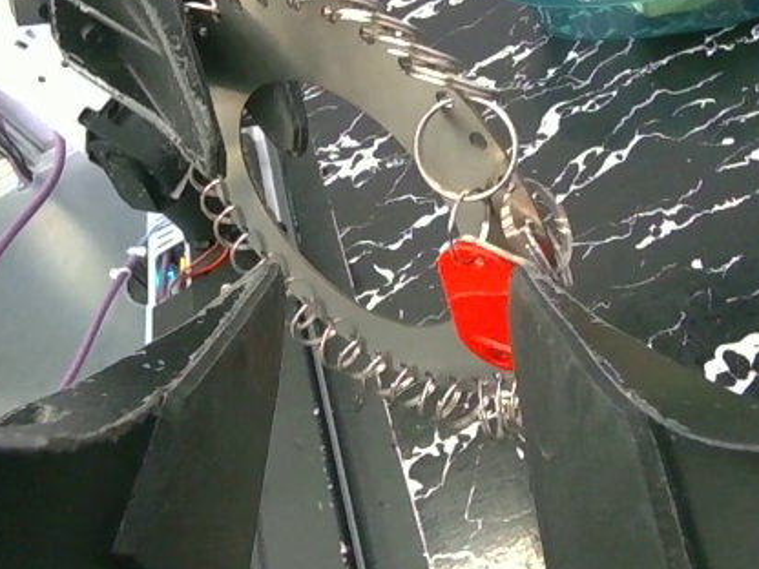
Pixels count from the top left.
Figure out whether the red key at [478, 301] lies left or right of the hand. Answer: right
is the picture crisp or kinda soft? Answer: it's kinda soft and a bit grainy, without much fine detail.
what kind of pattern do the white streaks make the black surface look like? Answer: marble
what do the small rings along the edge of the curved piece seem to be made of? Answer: they look like they're made of shiny metal.
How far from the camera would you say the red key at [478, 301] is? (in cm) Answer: 16.9cm
